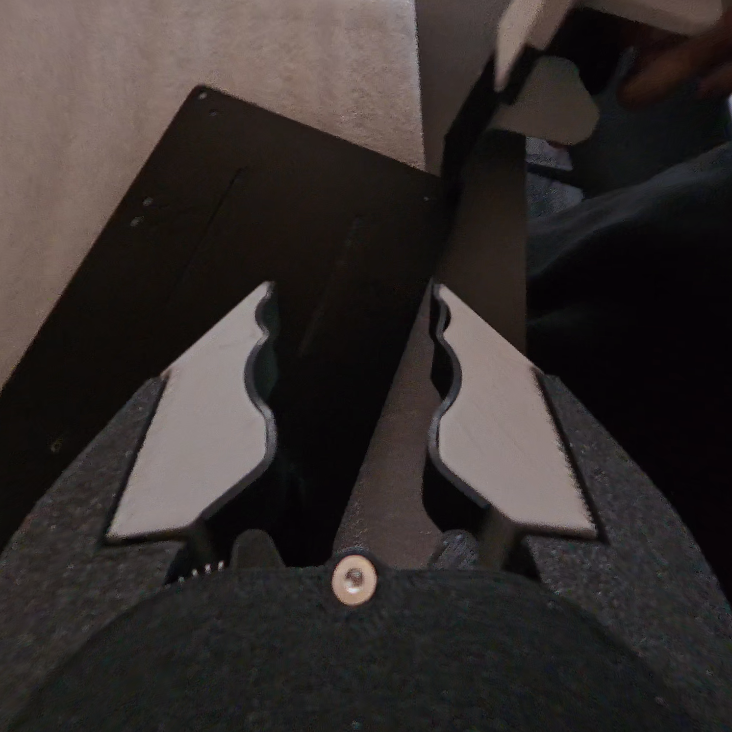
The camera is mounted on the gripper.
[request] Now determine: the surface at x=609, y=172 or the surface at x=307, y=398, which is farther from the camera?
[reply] the surface at x=609, y=172
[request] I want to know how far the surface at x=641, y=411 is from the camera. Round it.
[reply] 6in
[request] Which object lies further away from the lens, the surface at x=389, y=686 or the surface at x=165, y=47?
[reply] the surface at x=165, y=47
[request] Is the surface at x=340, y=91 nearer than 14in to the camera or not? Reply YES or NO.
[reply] YES
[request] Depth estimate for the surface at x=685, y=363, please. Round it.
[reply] 6in
